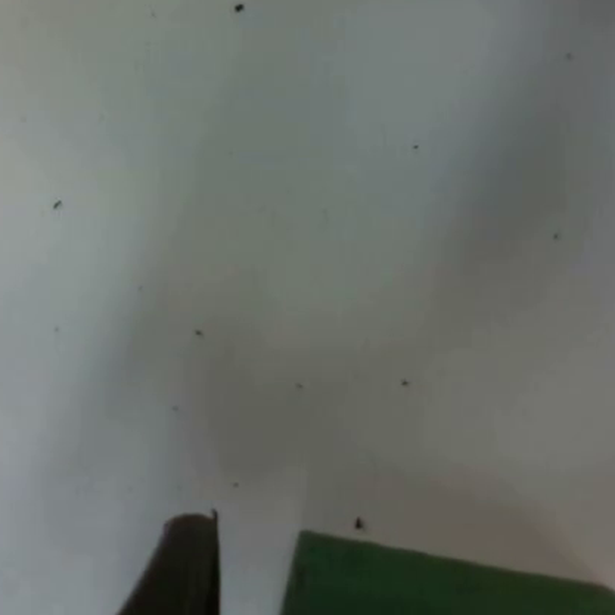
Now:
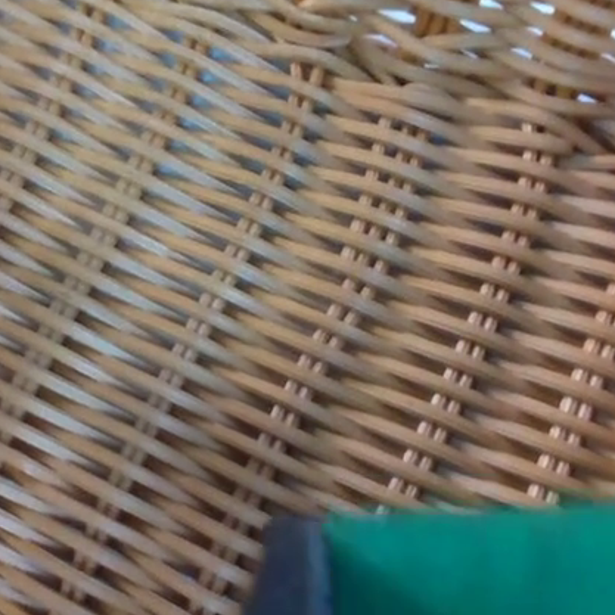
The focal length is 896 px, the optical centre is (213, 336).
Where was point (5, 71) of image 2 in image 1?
out of view
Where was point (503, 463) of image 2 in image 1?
out of view
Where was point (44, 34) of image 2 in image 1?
out of view
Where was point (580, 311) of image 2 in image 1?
out of view
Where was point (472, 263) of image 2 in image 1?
out of view
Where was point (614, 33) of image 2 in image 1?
out of view
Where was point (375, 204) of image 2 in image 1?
out of view
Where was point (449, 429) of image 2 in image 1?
out of view
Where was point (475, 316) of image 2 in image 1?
out of view
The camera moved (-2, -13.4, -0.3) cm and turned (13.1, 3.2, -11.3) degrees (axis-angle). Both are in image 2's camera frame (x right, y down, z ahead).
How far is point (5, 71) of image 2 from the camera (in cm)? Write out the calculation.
Same point in image 1: out of view, so can't triangulate
Depth: about 18.9 cm
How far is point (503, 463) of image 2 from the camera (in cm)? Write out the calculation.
Same point in image 1: out of view, so can't triangulate
Depth: about 16.2 cm
